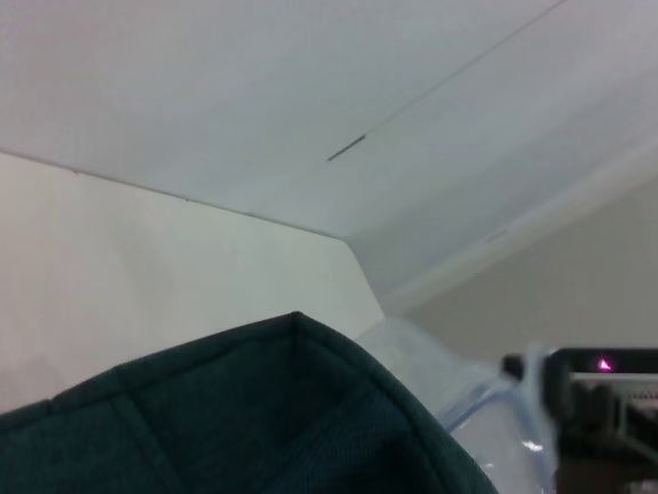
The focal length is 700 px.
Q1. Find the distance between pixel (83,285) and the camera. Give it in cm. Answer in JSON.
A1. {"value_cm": 44.7}

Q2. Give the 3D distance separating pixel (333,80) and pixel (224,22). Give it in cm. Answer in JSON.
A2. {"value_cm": 13.1}

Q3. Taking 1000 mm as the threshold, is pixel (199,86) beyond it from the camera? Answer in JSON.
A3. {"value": false}

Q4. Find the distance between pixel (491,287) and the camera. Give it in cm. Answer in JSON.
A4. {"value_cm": 155.5}

